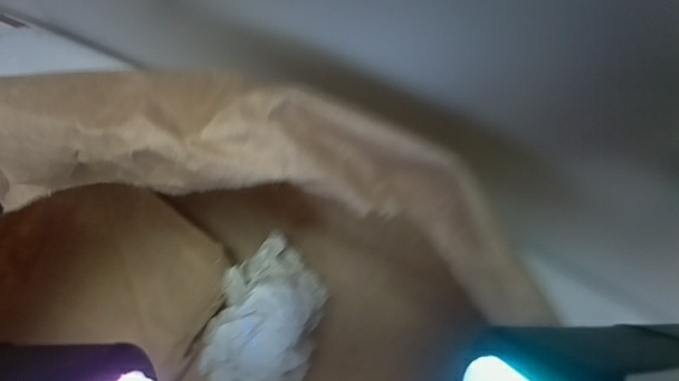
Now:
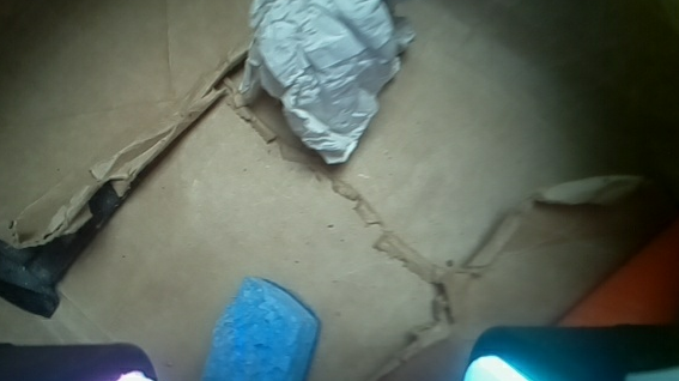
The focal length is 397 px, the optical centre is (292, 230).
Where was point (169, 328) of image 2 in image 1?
out of view
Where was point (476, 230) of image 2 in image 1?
out of view
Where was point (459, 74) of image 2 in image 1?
[368, 301]
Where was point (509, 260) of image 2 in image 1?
out of view
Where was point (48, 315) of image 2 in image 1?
out of view
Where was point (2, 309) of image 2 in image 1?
out of view
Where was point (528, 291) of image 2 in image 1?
out of view
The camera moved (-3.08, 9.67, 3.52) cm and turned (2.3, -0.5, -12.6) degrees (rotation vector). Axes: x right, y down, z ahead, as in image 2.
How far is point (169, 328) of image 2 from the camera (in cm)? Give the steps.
In image 1: out of view, so can't triangulate
Estimated depth: about 13.3 cm
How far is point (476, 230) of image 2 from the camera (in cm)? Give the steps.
In image 1: out of view, so can't triangulate
Estimated depth: about 12.8 cm
